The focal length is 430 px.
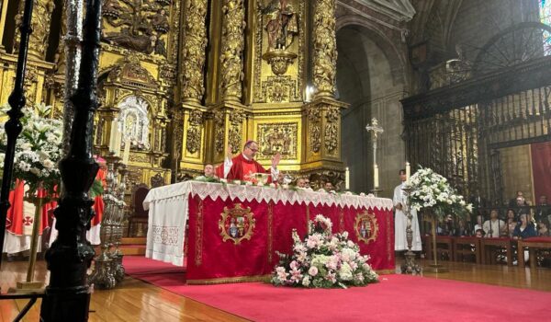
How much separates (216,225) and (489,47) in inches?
573

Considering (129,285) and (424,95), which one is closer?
(129,285)

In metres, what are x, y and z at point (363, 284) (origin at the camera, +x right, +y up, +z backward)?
(1.09, -1.54, -5.36)

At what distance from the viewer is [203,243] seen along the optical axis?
16.8 feet

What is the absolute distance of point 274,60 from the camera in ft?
34.9

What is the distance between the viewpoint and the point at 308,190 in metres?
6.11

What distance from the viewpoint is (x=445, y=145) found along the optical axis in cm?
1475

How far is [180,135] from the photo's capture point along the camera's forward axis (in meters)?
10.4

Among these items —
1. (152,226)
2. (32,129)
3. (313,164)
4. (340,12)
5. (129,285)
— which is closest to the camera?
(32,129)

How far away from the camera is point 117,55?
10.2m

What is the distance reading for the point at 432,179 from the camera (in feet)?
26.8

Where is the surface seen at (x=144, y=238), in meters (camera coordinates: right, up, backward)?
(-2.76, -1.64, -9.09)

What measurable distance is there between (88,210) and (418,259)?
1081cm

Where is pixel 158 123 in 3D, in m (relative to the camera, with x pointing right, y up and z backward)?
(-2.84, 0.90, -10.44)

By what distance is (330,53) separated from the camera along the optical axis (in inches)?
411

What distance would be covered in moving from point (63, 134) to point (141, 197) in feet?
18.9

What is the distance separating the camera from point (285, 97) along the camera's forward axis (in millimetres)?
10555

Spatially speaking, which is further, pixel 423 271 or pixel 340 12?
pixel 340 12

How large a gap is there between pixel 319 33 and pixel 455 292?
285 inches

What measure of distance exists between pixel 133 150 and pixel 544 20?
14.8 metres

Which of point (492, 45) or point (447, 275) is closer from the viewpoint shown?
point (447, 275)

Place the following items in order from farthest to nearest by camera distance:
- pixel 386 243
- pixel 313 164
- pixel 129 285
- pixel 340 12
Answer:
pixel 340 12, pixel 313 164, pixel 386 243, pixel 129 285

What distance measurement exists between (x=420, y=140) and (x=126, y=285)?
12.8m
